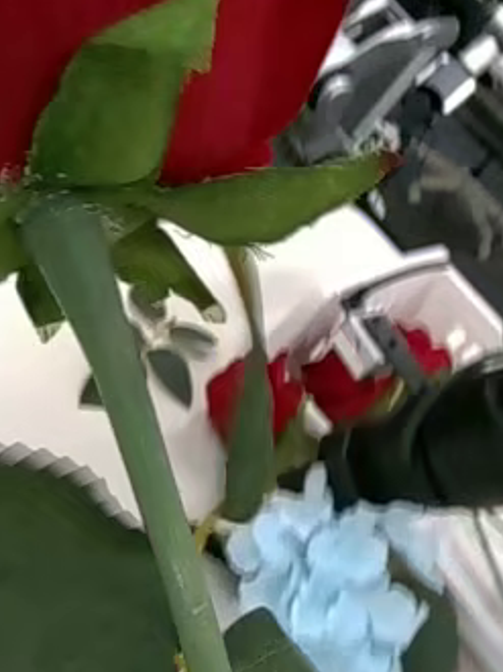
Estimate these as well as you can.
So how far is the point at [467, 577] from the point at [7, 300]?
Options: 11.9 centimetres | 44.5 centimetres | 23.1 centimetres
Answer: 44.5 centimetres
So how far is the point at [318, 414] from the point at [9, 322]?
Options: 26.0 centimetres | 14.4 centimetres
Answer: 26.0 centimetres
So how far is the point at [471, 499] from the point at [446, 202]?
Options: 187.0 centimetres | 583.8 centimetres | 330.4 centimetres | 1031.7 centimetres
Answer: 330.4 centimetres
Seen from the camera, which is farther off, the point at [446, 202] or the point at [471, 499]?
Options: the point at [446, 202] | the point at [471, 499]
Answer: the point at [446, 202]
